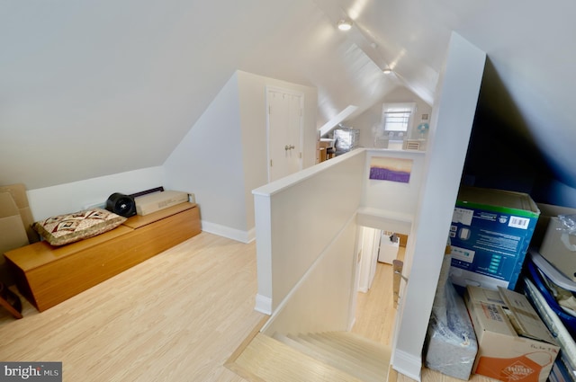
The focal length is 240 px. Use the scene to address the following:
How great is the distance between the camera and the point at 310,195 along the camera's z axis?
2061mm

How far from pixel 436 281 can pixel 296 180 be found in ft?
3.55

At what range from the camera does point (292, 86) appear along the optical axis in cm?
341

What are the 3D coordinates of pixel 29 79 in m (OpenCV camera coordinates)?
(-1.55, -0.67, 1.43)

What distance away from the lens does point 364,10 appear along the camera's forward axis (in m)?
1.89

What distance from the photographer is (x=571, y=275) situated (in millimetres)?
1283

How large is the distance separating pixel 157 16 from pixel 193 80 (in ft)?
2.41

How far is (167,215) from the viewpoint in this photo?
2.73m

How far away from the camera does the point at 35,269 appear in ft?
5.75

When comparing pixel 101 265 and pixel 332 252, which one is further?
pixel 332 252

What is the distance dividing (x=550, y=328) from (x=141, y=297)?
8.99ft

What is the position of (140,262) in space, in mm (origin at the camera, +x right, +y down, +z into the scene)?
(-1521, 735, 2465)

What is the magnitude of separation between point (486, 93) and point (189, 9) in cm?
206

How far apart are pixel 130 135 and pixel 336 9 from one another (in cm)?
240

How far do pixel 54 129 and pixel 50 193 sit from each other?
90 cm

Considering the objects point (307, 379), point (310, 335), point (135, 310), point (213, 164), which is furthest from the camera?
point (213, 164)

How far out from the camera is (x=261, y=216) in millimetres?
1604

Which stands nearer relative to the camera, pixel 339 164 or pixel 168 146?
pixel 339 164

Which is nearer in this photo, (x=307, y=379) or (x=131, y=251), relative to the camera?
(x=307, y=379)

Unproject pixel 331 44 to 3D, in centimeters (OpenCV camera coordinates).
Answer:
(58, -196, 319)

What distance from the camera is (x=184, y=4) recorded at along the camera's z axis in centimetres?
157

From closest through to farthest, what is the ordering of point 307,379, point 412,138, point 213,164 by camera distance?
point 307,379, point 213,164, point 412,138

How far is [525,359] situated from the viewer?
1.27 m
